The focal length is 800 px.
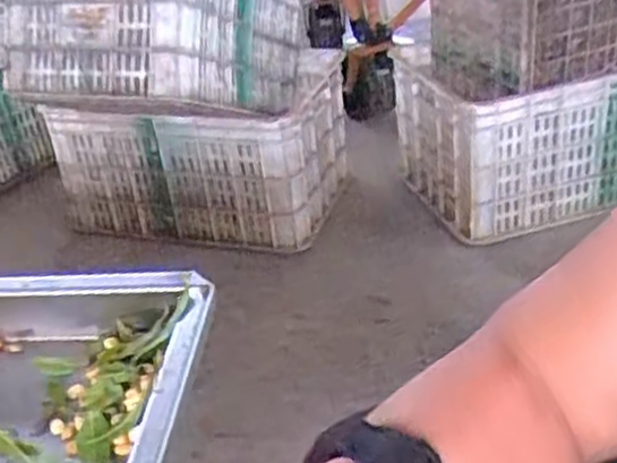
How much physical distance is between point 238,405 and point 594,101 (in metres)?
0.808

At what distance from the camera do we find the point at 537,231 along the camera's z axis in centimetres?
152.1

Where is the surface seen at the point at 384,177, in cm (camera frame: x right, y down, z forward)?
(15.8, -11.3, 167.9)

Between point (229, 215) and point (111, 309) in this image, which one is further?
point (229, 215)

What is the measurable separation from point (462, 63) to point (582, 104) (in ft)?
0.738

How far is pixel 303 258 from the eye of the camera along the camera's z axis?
1549 mm

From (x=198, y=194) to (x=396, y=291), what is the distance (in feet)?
1.357

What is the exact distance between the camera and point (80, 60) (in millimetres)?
1251

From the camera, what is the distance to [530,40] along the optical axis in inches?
52.15

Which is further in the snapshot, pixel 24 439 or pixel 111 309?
pixel 111 309

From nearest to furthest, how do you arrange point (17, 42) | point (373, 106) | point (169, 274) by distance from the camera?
point (169, 274)
point (17, 42)
point (373, 106)

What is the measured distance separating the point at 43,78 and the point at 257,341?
1.817 feet

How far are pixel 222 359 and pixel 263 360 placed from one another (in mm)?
76

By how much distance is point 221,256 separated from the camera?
5.093 ft

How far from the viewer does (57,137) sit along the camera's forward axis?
153.1cm

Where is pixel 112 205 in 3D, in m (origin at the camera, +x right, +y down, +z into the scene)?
(-0.413, -0.055, 1.680)

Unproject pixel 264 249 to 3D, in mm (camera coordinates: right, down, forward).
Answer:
(-87, 35, 1563)

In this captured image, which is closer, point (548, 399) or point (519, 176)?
point (548, 399)

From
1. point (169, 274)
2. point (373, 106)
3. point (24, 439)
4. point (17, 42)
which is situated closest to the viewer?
point (24, 439)

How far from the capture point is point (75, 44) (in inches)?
48.44

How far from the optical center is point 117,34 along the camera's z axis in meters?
1.226

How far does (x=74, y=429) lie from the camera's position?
587 mm

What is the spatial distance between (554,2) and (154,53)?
643mm
